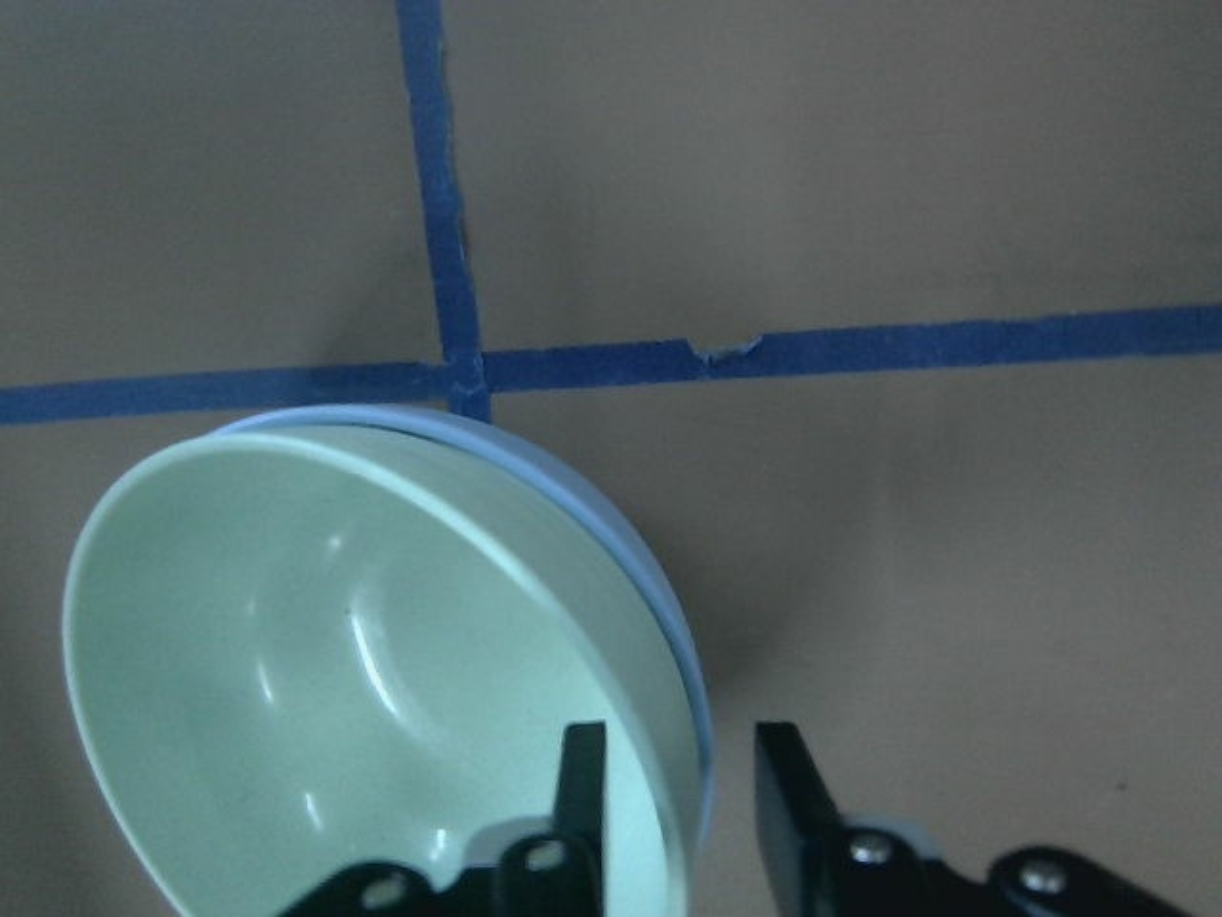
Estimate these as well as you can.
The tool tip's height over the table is 2.5in.
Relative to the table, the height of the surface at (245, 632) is 1.2in.
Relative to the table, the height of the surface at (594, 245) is 0.0in.
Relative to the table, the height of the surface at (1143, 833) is 0.0in.
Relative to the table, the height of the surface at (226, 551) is 1.4in.
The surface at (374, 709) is 0.6in above the table.
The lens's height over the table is 7.9in.
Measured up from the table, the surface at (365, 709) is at 0.7in.
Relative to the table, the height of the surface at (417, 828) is 1.0in.
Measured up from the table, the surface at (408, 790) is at 0.8in.
